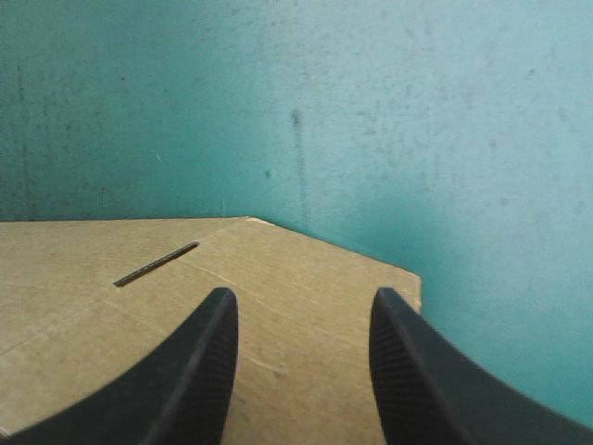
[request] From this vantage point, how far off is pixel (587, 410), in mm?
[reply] 238
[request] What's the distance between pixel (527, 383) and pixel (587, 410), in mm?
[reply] 32
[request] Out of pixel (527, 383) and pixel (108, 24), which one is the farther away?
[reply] pixel (108, 24)
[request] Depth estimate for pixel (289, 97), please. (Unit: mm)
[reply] 274
